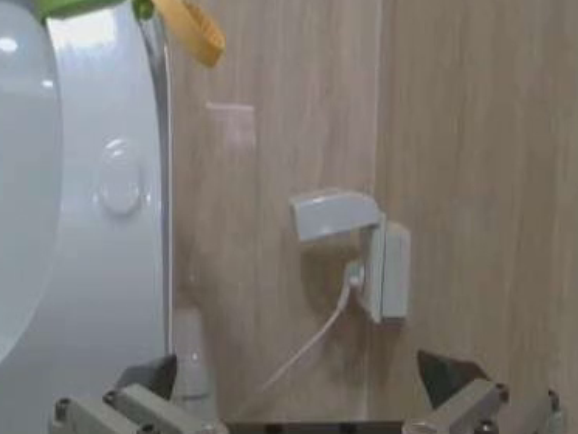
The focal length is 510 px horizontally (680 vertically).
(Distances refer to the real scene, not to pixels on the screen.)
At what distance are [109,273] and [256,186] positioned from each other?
0.42 meters

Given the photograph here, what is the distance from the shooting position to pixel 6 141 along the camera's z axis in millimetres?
451

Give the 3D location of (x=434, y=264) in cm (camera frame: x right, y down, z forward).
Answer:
(16.9, 4.1, 58.1)

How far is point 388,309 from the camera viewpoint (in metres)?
0.66

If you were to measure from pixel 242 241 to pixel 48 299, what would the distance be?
0.42 metres

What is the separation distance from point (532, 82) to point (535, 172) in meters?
0.06

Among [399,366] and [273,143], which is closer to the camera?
[399,366]

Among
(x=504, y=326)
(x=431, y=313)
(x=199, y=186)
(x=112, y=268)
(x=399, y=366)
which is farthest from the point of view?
(x=199, y=186)

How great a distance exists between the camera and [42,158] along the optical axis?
0.45 m

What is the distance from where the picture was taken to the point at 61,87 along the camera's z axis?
1.332 ft

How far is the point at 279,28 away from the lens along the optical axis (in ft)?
2.56

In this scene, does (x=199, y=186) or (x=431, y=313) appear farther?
(x=199, y=186)

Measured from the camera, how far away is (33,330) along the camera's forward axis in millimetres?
372

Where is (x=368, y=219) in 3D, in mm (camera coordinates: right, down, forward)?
(104, 2, 658)

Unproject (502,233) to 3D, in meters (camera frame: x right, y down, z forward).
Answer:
(0.193, 0.011, 0.451)

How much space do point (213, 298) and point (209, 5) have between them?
0.34 meters

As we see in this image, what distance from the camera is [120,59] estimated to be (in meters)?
0.42

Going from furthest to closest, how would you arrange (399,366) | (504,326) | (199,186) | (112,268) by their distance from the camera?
(199,186) → (399,366) → (504,326) → (112,268)

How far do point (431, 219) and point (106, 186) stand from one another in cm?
37.4

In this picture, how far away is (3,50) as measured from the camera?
18.11 inches

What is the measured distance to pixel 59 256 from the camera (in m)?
0.38

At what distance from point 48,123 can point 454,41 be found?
0.42 metres

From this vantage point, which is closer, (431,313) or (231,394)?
(431,313)
